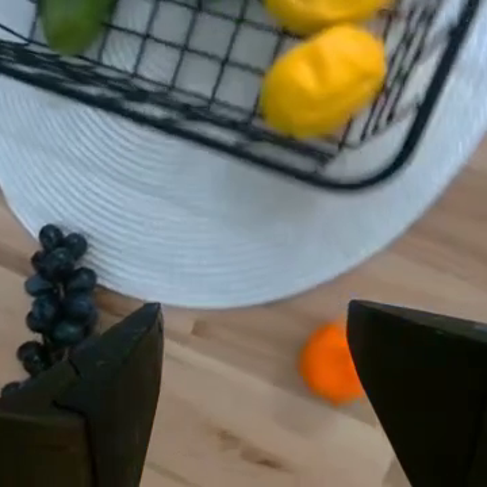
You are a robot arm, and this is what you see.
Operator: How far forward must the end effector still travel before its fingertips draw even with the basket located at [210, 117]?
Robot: 19.7 cm
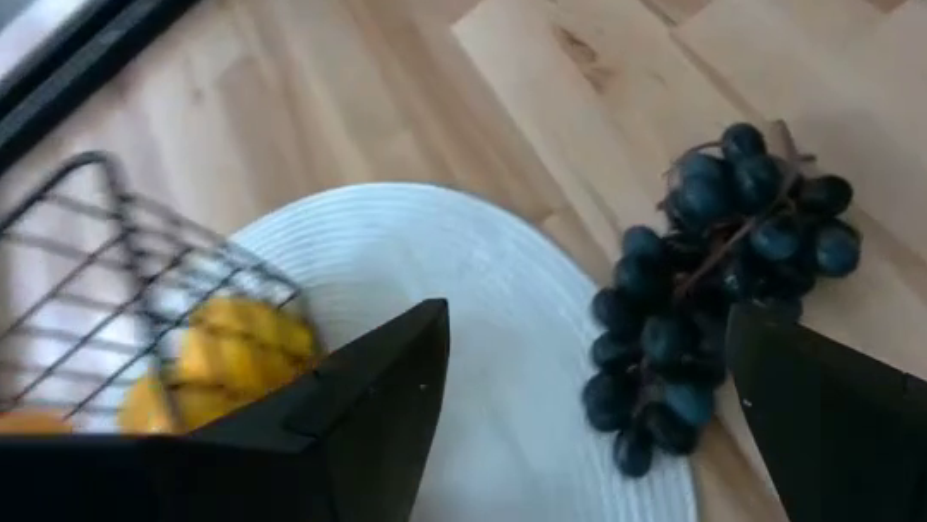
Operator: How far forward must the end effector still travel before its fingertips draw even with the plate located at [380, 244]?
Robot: 19.7 cm
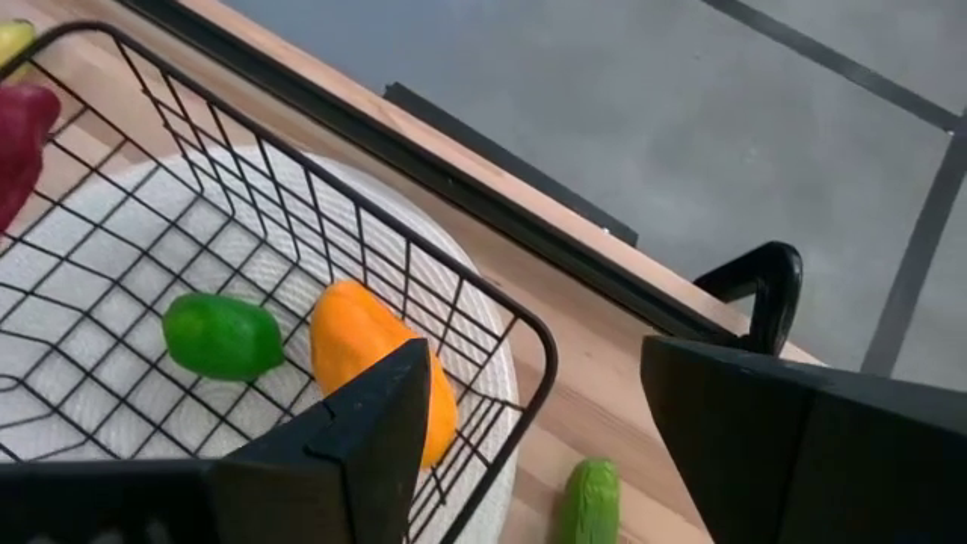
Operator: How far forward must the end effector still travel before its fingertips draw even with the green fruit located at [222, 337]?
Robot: 14.9 cm
